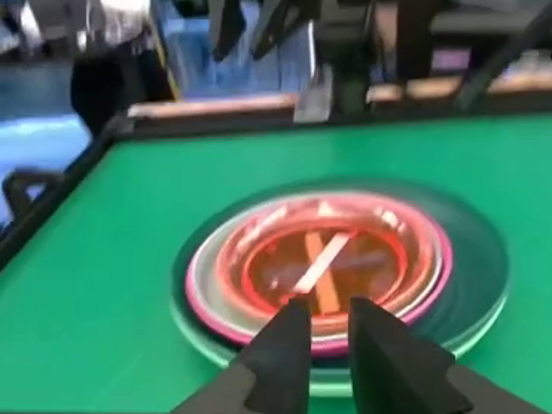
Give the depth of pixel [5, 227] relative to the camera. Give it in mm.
Maybe 519 mm.

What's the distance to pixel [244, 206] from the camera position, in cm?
I'd say 43.7 cm.

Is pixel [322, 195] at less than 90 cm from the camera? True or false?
true

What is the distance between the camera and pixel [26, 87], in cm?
Approximately 340.2 cm.

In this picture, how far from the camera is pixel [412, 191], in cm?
Approximately 42.5 cm.

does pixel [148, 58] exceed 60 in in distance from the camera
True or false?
true

